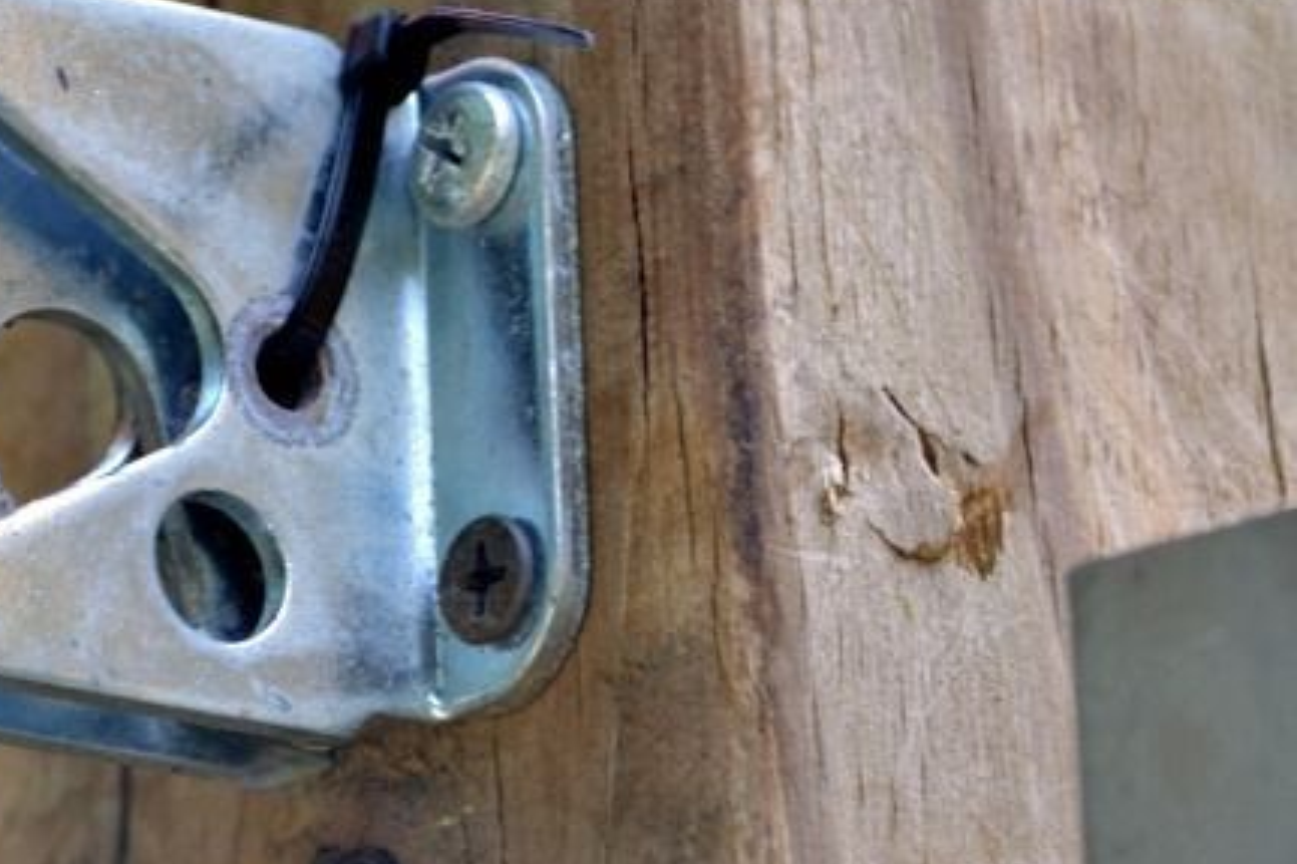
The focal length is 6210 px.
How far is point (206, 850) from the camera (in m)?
0.503
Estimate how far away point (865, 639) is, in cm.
45.7
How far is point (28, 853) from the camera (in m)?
0.527
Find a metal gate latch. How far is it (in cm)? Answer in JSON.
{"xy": [209, 311], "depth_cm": 47.7}
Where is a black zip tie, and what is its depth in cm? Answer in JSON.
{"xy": [359, 170], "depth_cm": 48.5}
